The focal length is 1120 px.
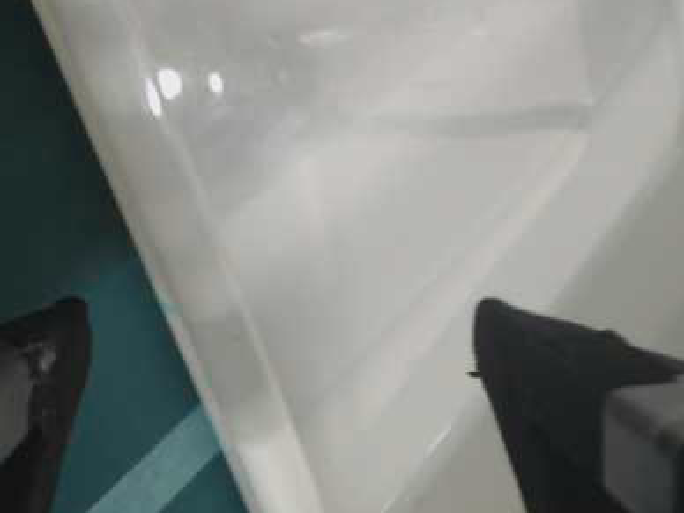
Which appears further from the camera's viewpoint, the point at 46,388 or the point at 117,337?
the point at 117,337

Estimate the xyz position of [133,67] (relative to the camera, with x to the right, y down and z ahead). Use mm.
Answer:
(-29, -26, 154)

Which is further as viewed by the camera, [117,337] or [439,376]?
[439,376]

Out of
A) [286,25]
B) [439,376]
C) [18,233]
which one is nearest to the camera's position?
[18,233]

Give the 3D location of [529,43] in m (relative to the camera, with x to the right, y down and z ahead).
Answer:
(0.052, -0.059, 0.315)

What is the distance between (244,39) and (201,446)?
0.08m

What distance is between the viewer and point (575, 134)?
34.2cm

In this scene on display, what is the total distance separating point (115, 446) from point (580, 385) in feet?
0.35

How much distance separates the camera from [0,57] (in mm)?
177

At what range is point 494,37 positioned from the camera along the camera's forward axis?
0.981 ft

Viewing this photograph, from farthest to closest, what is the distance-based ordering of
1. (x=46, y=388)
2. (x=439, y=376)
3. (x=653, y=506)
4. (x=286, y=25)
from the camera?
1. (x=439, y=376)
2. (x=286, y=25)
3. (x=46, y=388)
4. (x=653, y=506)

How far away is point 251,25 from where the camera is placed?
223 mm

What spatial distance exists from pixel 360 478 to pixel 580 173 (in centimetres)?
13.2

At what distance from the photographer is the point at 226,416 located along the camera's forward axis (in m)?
0.17

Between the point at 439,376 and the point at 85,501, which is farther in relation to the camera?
the point at 439,376

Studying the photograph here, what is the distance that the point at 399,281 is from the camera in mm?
271

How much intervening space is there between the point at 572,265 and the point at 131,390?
179mm

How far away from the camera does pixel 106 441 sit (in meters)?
0.20

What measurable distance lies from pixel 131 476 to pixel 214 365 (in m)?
0.05

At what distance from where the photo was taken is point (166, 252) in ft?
0.54

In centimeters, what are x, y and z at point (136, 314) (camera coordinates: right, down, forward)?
(-3.8, 1.1, 20.4)

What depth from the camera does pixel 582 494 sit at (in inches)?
5.22
